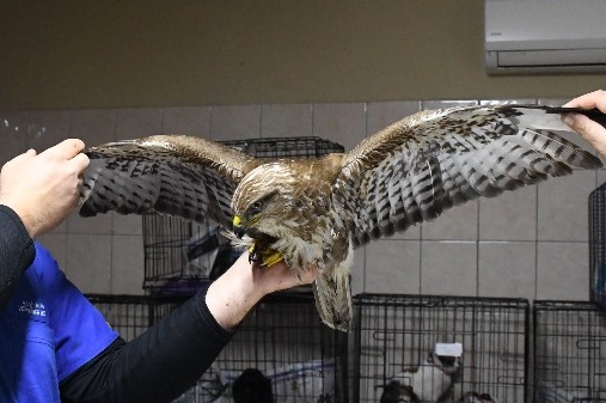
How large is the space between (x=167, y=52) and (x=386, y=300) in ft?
5.49

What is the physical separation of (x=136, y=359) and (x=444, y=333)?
91.4 inches

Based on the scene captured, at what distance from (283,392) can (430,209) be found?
5.21 feet

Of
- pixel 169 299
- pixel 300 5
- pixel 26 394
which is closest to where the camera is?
pixel 26 394

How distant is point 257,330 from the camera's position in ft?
11.6

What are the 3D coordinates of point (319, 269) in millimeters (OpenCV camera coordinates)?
(34, 139, 1628)

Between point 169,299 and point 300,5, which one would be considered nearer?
point 169,299

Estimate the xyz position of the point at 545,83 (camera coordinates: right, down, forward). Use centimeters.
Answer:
(109, -53, 363)

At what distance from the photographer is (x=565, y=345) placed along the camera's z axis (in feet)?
11.6

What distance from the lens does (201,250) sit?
331 cm

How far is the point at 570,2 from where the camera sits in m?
3.44

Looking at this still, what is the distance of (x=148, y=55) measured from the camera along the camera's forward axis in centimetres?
409

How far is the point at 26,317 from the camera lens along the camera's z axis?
1.36 meters

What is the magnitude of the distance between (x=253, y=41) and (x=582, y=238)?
5.95 feet

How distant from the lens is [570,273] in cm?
363

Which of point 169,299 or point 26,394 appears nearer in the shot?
point 26,394

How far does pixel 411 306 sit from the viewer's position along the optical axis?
3.46m

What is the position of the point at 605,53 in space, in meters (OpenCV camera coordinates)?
(1.29, -0.63, 3.45)

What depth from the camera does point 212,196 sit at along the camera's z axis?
2.04m

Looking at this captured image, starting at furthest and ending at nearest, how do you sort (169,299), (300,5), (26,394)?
(300,5) > (169,299) > (26,394)

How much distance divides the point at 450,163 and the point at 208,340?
2.36 ft

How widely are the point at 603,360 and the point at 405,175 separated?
2042 mm

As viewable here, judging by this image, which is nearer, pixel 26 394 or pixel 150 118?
pixel 26 394
